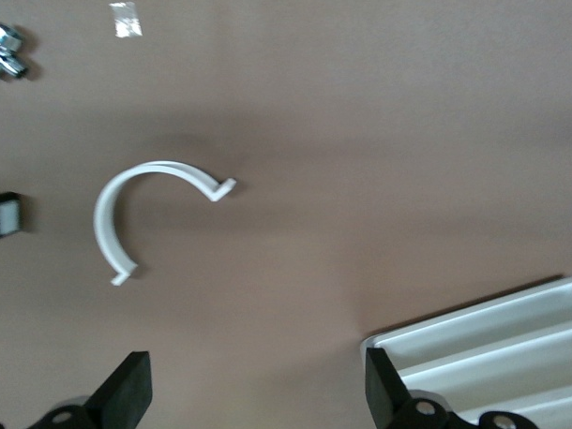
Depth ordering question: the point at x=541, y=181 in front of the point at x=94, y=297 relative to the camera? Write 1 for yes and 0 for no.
1
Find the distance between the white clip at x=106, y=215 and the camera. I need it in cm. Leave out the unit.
41.8
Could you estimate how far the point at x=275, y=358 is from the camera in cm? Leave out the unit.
49.7
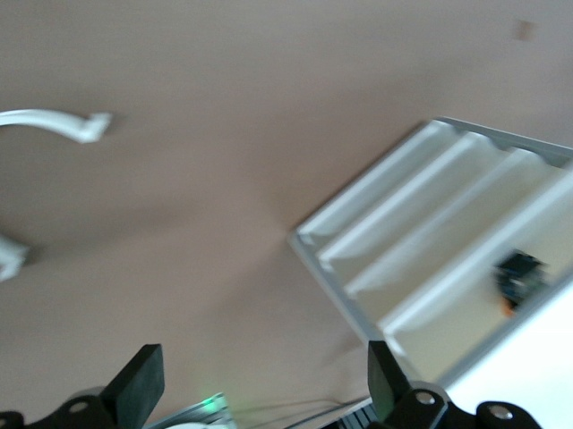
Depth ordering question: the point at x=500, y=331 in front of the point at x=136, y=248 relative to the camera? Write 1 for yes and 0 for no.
1
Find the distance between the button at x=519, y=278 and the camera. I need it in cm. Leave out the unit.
30.9
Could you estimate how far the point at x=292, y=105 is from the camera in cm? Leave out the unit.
41.1
